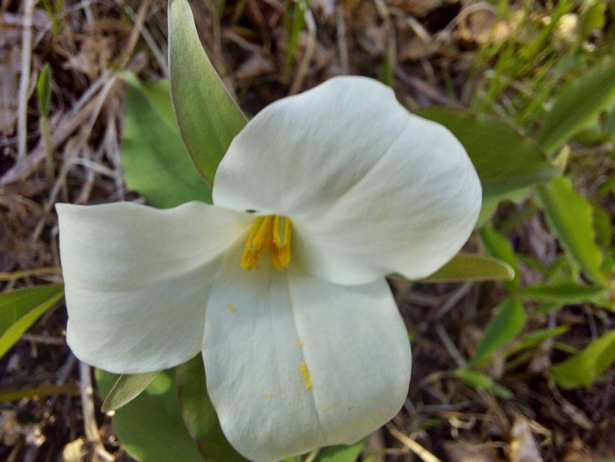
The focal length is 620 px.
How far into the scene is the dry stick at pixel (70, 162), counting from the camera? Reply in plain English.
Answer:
The dry stick at pixel (70, 162) is at a depth of 0.183 m.
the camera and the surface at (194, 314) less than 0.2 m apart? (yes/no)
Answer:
Yes.
